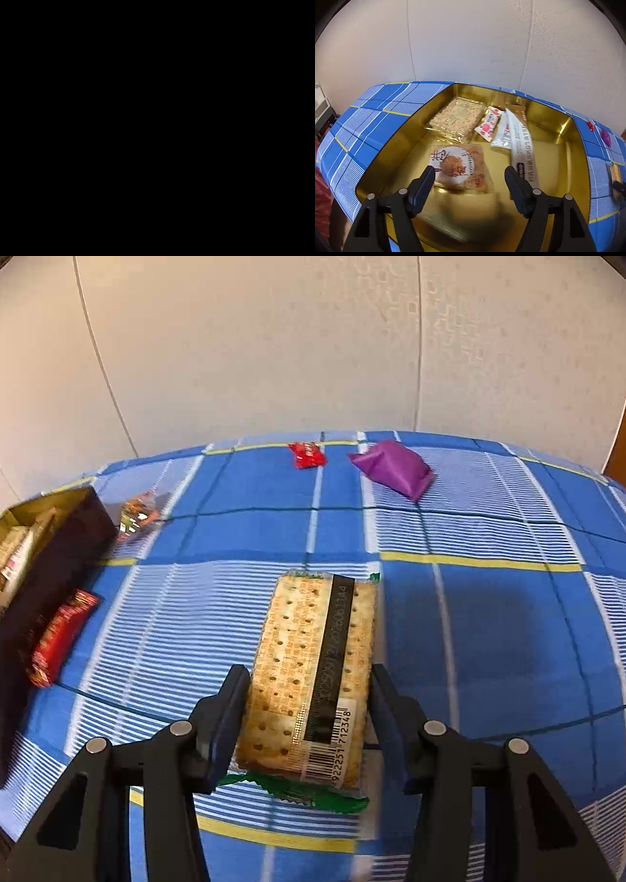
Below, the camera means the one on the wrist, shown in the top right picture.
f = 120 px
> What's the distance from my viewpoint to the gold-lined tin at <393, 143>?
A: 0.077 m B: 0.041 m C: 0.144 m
C: 0.144 m
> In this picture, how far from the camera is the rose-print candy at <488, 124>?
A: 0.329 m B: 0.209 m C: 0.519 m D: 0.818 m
B: 0.209 m
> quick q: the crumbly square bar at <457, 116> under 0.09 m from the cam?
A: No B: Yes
A: No
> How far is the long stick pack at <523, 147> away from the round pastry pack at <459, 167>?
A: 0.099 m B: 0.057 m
A: 0.099 m
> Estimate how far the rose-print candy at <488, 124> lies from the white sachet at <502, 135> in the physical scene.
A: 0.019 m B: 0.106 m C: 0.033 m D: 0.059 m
C: 0.033 m
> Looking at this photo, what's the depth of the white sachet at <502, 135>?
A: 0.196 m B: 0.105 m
A: 0.196 m
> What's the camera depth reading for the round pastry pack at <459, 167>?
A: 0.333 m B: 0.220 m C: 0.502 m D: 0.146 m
D: 0.146 m
